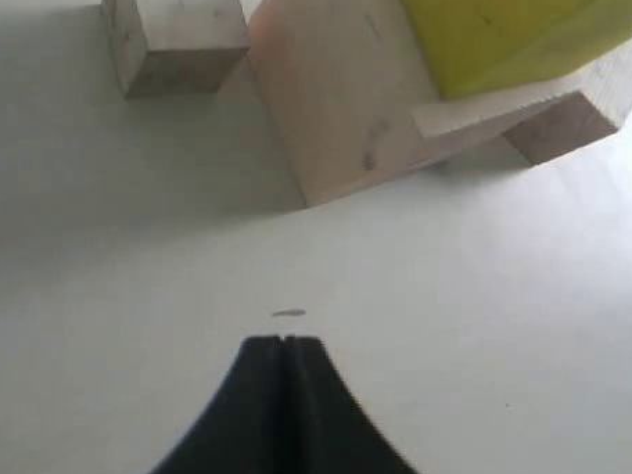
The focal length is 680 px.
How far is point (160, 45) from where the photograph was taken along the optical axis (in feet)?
0.720

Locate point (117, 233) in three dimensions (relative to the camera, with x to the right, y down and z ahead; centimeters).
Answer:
(-7.0, -0.1, 23.8)

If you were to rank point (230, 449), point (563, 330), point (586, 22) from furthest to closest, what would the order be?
point (563, 330) > point (586, 22) > point (230, 449)

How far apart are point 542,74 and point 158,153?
0.447ft

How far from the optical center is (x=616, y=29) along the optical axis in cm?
19.6

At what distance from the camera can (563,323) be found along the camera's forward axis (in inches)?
12.69

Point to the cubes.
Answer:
(187,9)

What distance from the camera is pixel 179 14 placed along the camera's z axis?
225 millimetres

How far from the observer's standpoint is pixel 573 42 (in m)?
0.192

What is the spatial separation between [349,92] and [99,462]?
145mm

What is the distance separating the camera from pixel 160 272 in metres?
0.242

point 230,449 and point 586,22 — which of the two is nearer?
point 230,449

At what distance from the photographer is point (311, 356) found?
0.351 ft

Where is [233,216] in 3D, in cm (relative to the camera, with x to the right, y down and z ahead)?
(-3.2, -0.8, 26.0)

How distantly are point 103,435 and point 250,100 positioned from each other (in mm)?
137

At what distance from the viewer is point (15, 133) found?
0.230 metres

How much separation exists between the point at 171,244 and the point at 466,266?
5.24 inches

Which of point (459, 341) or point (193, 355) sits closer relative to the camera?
point (193, 355)
